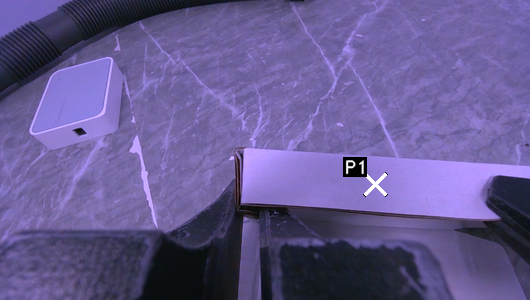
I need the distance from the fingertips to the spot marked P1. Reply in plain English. About 69 millimetres.
